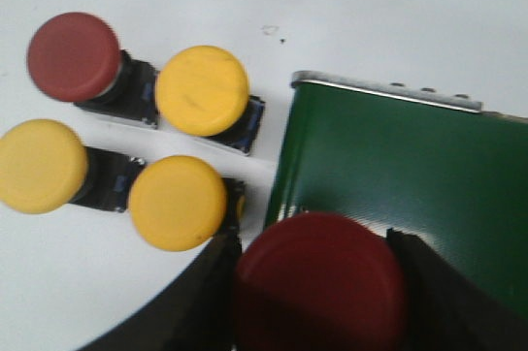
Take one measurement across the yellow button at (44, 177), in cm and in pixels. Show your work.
True size ≈ 3.7 cm
Endpoints: (44, 119), (44, 211)
Size in pixels = 211 − 119 = 92 px
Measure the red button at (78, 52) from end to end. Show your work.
True size ≈ 3.7 cm
Endpoints: (41, 90), (106, 25)
Size in pixels = √((106 − 41)² + (90 − 25)²) = 92 px
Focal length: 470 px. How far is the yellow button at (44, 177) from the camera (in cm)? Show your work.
Distance from the camera = focal length × true size / size in pixels = 470 × 3.7 / 92 = 18.9 cm
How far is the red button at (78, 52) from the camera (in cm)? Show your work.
Distance from the camera = focal length × true size / size in pixels = 470 × 3.7 / 92 = 18.9 cm
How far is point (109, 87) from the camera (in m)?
0.20
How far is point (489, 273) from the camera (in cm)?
19.3
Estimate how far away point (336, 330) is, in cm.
9.8
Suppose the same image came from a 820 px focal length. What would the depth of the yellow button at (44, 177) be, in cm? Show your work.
Distance from the camera = focal length × true size / size in pixels = 820 × 3.7 / 92 = 33.0 cm
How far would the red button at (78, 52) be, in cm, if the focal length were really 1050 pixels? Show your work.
Distance from the camera = focal length × true size / size in pixels = 1050 × 3.7 / 92 = 42.2 cm
